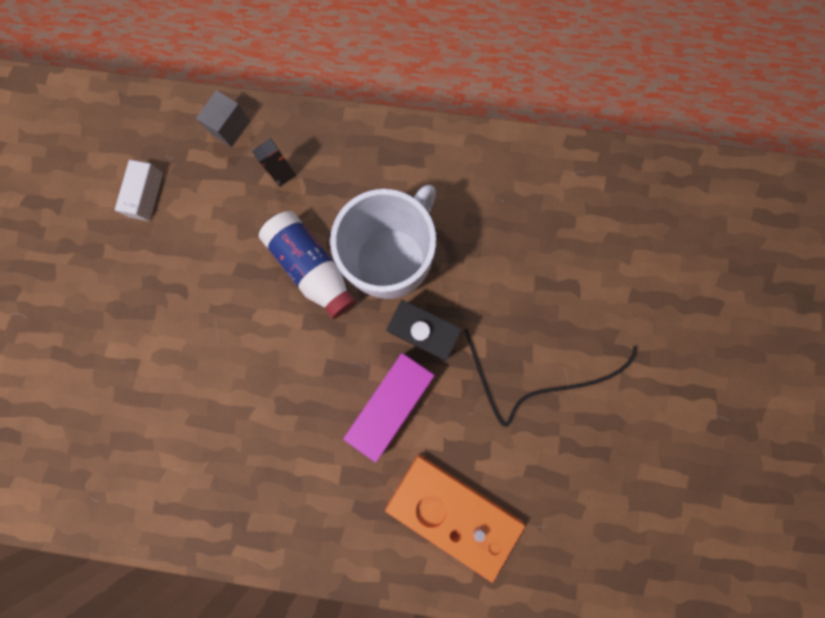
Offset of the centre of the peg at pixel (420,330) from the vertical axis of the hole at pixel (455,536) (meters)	0.20
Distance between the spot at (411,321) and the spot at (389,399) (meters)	0.08
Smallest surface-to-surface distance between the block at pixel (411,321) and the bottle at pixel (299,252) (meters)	0.04
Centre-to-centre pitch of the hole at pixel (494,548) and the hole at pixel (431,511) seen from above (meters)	0.07
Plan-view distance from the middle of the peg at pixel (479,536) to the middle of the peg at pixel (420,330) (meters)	0.20
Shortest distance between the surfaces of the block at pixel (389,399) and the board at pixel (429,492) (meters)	0.03
